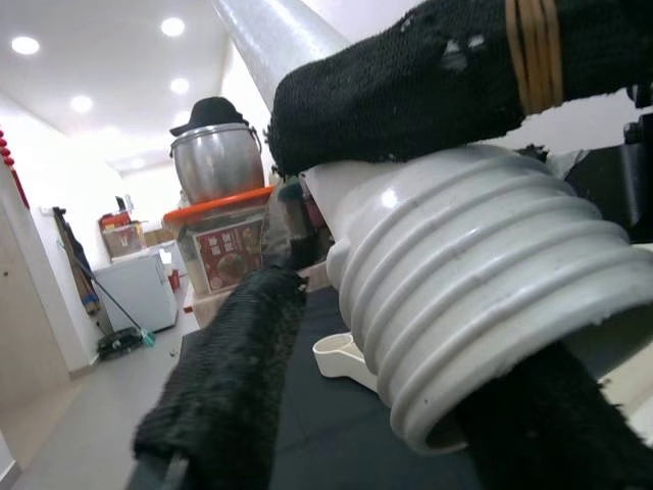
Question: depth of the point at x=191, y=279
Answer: 110.4 cm.

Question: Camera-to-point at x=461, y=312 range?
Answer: 6.1 cm.

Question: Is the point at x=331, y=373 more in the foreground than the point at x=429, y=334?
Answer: No.

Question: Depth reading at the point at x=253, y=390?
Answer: 6.1 cm.

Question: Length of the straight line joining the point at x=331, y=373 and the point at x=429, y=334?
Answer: 49.4 cm.

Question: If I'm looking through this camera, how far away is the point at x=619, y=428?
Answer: 6.2 cm.

